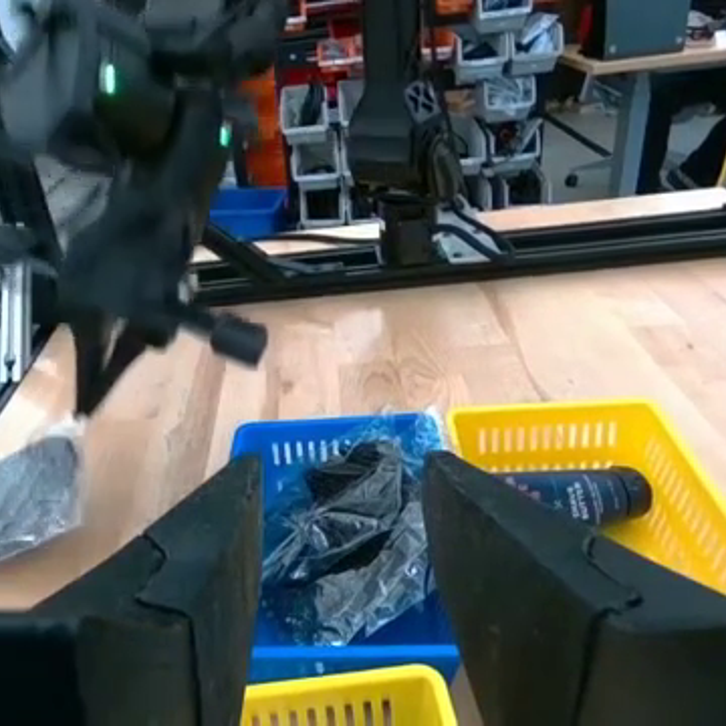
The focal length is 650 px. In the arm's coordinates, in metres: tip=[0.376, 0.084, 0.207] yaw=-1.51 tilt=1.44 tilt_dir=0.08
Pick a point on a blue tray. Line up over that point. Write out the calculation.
Blue tray: at (424, 648)
Going straight down, the gripper lands: below the picture
Error right in the picture: about 0.024 m
Error up in the picture: about 0.079 m
Picture right, in the arm's axes = (cos(yaw), sin(yaw)) = (cos(-1.51), sin(-1.51)) = (0.061, -0.998)
Picture up, in the arm's axes = (-sin(yaw), cos(yaw)) = (0.998, 0.061)
Move = error right * picture right + error up * picture up = 0.024 * (0.061, -0.998) + 0.079 * (0.998, 0.061) = (0.080, -0.019) m
Goal = tip + move = (0.376, 0.084) + (0.080, -0.019) = (0.456, 0.065) m
Length of the move = sqrt(0.080^2 + (-0.019)^2) = 0.082 m
Lined up to begin with (within 0.02 m)? 0.082 >= 0.02, so no
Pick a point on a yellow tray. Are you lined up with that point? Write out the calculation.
Yellow tray: at (702, 529)
Going straight down, the gripper lands: below the picture
Error right in the picture: about 0.161 m
Error up in the picture: about 0.136 m
Picture right, in the arm's axes = (cos(yaw), sin(yaw)) = (cos(-1.51), sin(-1.51)) = (0.061, -0.998)
Picture up, in the arm's axes = (-sin(yaw), cos(yaw)) = (0.998, 0.061)
Move = error right * picture right + error up * picture up = 0.161 * (0.061, -0.998) + 0.136 * (0.998, 0.061) = (0.146, -0.152) m
Goal = tip + move = (0.376, 0.084) + (0.146, -0.152) = (0.522, -0.068) m
Length of the move = sqrt(0.146^2 + (-0.152)^2) = 0.211 m
Lined up (within 0.02 m)? 0.211 >= 0.02, so no
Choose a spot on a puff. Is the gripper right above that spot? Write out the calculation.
Puff: at (17, 497)
Going straight down, the gripper lands: below the picture
Error right in the picture: about -0.210 m
Error up in the picture: about 0.248 m
Picture right, in the arm's axes = (cos(yaw), sin(yaw)) = (cos(-1.51), sin(-1.51)) = (0.061, -0.998)
Picture up, in the arm's axes = (-sin(yaw), cos(yaw)) = (0.998, 0.061)
Move = error right * picture right + error up * picture up = -0.210 * (0.061, -0.998) + 0.248 * (0.998, 0.061) = (0.235, 0.225) m
Goal = tip + move = (0.376, 0.084) + (0.235, 0.225) = (0.611, 0.309) m
Length of the move = sqrt(0.235^2 + 0.225^2) = 0.325 m
Lined up (within 0.02 m)? 0.325 >= 0.02, so no
